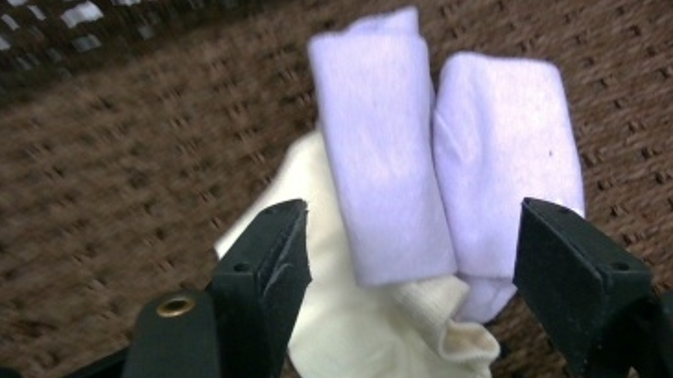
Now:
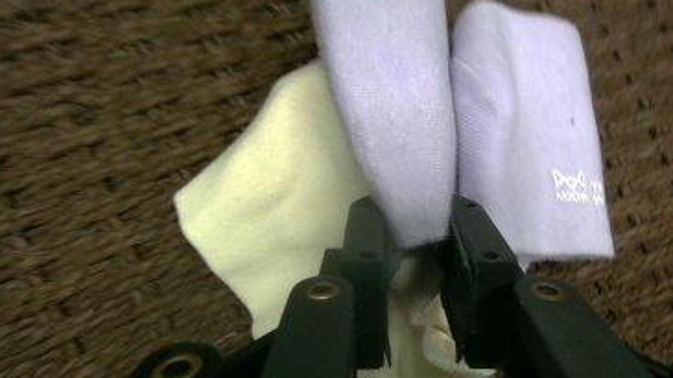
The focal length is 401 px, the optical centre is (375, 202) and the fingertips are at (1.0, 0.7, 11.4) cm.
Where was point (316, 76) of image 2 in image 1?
[320, 142]
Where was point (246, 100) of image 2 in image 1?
[264, 156]
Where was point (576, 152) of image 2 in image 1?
[555, 181]
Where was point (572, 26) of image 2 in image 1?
[550, 65]
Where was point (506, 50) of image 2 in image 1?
[479, 98]
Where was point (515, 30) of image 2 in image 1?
[492, 76]
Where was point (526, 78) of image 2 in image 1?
[504, 119]
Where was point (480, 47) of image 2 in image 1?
[452, 100]
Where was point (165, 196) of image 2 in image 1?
[203, 241]
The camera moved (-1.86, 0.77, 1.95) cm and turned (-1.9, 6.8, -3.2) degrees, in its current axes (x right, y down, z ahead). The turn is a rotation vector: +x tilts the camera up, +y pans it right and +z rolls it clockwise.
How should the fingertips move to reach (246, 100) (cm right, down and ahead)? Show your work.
In image 1: (264, 156)
Lens distortion: small
Corrected for the turn = (264, 156) rotated by (1.9, -6.8, 3.2) degrees = (213, 132)
Disparity in x = 213 - 246 = -33 px
Pixels from centre = 213 - 375 = -162 px
Depth = (focal length · move right - pixels from centre · move ahead) / disparity = (401 · (-1.86) - (-162) · 1.95) / (-33) = (-745.86 - (-315.9)) / (-33) = -429.96 / (-33) = 13.0 cm
Right of the camera = (x - centre x) · depth / focal length = (246 - 375) · 13.0 / 401 = -4.2 cm
Down from the camera = (y - centre y) · depth / focal length = (100 - 202) · 13.0 / 401 = -3.3 cm
Offset = (right, down, depth) - fingertips = (-4.2, -3.3, 13.0) - (1.0, 0.7, 11.4) = (-5.2, -4.0, 1.6) cm
If I closed now, would that point be between the fingertips? no
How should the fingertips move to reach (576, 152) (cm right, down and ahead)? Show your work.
In image 1: (555, 181)
Lens distortion: small
Corrected for the turn = (555, 181) rotated by (1.9, -6.8, 3.2) degrees = (502, 177)
Disparity in x = 502 - 576 = -74 px
Pixels from centre = 502 - 375 = 127 px
Depth = (focal length · move right - pixels from centre · move ahead) / disparity = (401 · (-1.86) - 127 · 1.95) / (-74) = (-745.86 - 247.65) / (-74) = -993.51 / (-74) = 13.4 cm
Right of the camera = (x - centre x) · depth / focal length = (576 - 375) · 13.4 / 401 = 6.7 cm
Down from the camera = (y - centre y) · depth / focal length = (152 - 202) · 13.4 / 401 = -1.7 cm
Offset = (right, down, depth) - fingertips = (6.7, -1.7, 13.4) - (1.0, 0.7, 11.4) = (5.7, -2.4, 2.0) cm
If I closed now, would that point be between the fingertips? no
